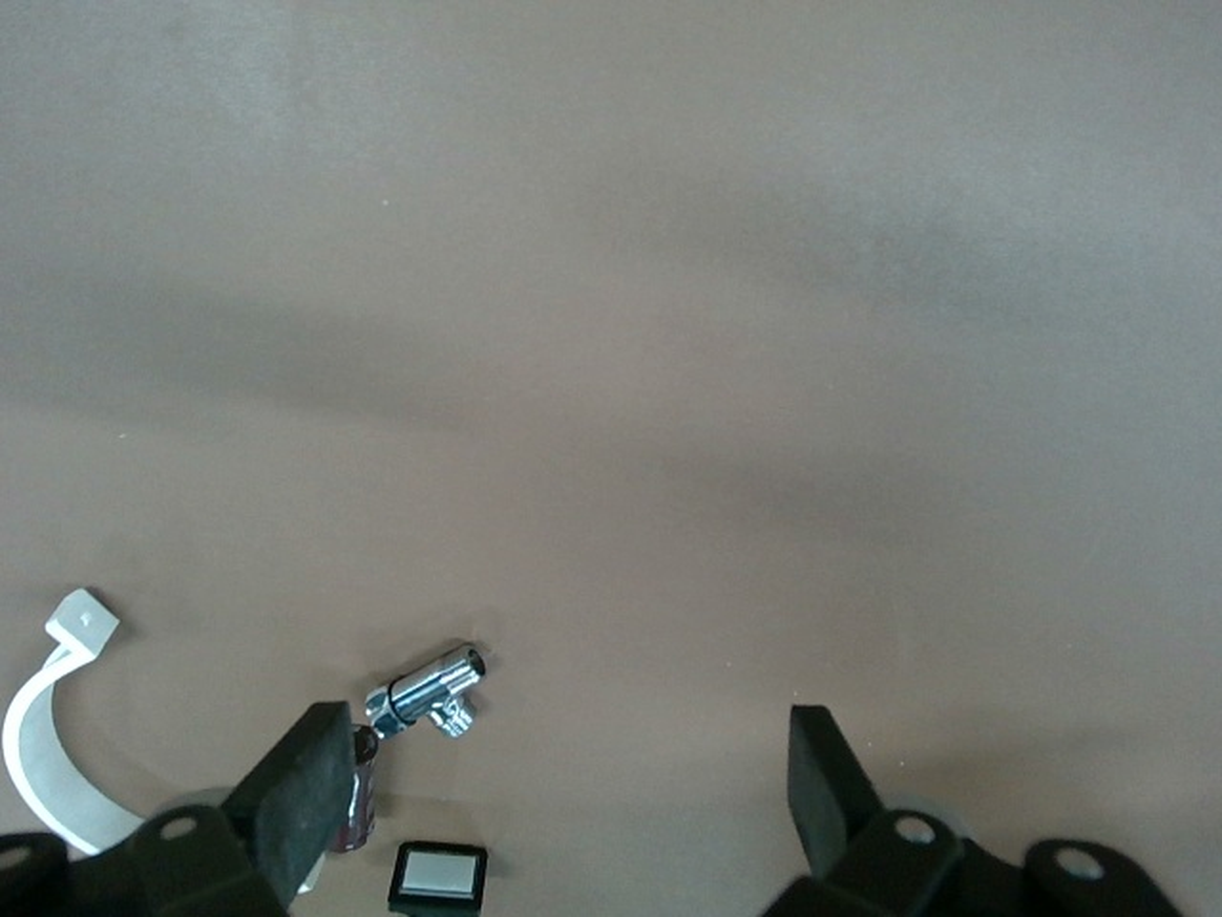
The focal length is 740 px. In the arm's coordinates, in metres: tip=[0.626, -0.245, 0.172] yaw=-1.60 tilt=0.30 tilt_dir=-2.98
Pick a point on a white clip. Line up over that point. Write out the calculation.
White clip: pixel (44, 738)
Where the gripper would land: (569, 459)
Gap right in the picture: about -0.269 m
Gap up in the picture: about -0.139 m
Picture right, in the arm's axes = (cos(yaw), sin(yaw)) = (cos(-1.60), sin(-1.60)) = (-0.029, -1.000)
Picture up, in the arm's axes = (-sin(yaw), cos(yaw)) = (1.000, -0.029)
Move = gap right * picture right + gap up * picture up = -0.269 * (-0.029, -1.000) + (-0.139) * (1.000, -0.029) = (-0.131, 0.273) m
New position = tip + move = (0.626, -0.245) + (-0.131, 0.273) = (0.495, 0.028) m
Length of the move = sqrt((-0.131)^2 + 0.273^2) = 0.303 m
Lined up to begin with (within 0.02 m)? 0.303 >= 0.02, so no
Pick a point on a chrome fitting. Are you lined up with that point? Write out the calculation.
Chrome fitting: pixel (428, 692)
Where the gripper would land: (569, 459)
Gap right in the picture: about -0.073 m
Gap up in the picture: about -0.112 m
Picture right, in the arm's axes = (cos(yaw), sin(yaw)) = (cos(-1.60), sin(-1.60)) = (-0.029, -1.000)
Picture up, in the arm's axes = (-sin(yaw), cos(yaw)) = (1.000, -0.029)
Move = gap right * picture right + gap up * picture up = -0.073 * (-0.029, -1.000) + (-0.112) * (1.000, -0.029) = (-0.110, 0.076) m
New position = tip + move = (0.626, -0.245) + (-0.110, 0.076) = (0.516, -0.169) m
Length of the move = sqrt((-0.110)^2 + 0.076^2) = 0.134 m
Lined up (within 0.02 m)? 0.134 >= 0.02, so no
